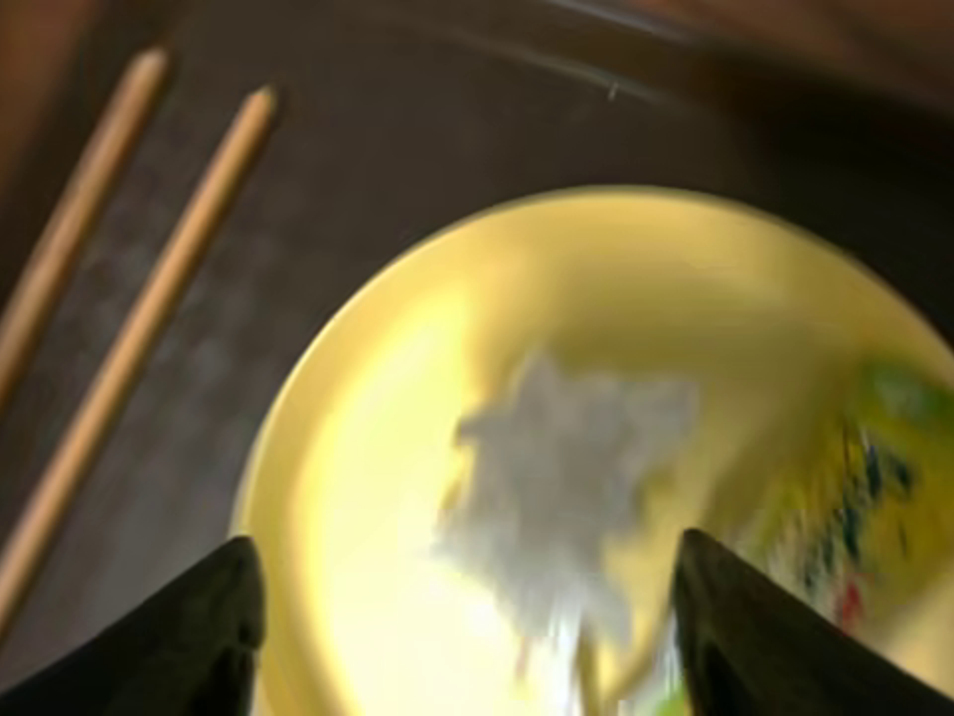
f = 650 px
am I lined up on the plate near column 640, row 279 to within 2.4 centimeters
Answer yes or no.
No
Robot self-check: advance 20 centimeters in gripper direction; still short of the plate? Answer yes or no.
No
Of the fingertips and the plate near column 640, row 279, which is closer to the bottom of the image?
The fingertips
